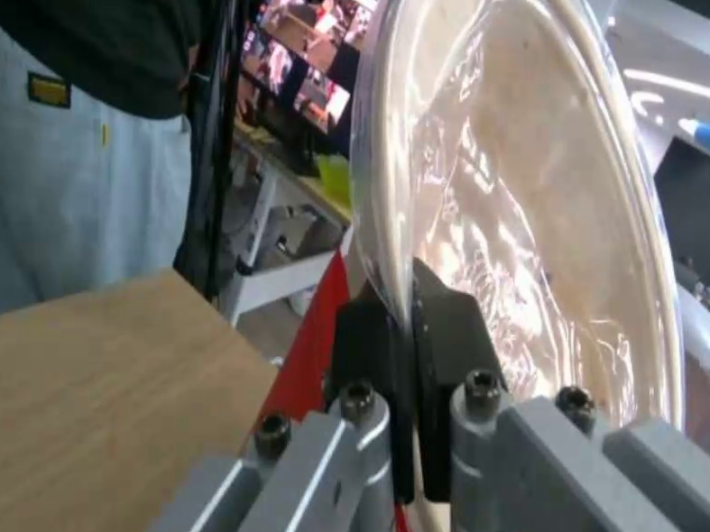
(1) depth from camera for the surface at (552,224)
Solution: Roughly 20.1 centimetres.
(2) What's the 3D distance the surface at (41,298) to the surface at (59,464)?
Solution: Looks like 41.6 centimetres.
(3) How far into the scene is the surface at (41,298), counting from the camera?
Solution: Estimated at 68.8 centimetres.
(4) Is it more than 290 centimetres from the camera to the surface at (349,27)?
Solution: No
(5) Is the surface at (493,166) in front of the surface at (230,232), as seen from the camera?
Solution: Yes
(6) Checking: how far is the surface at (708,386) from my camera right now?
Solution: The camera is 28.4 centimetres from the surface at (708,386).
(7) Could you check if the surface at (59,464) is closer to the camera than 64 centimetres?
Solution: Yes
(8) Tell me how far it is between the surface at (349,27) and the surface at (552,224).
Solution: It's about 110.5 centimetres.
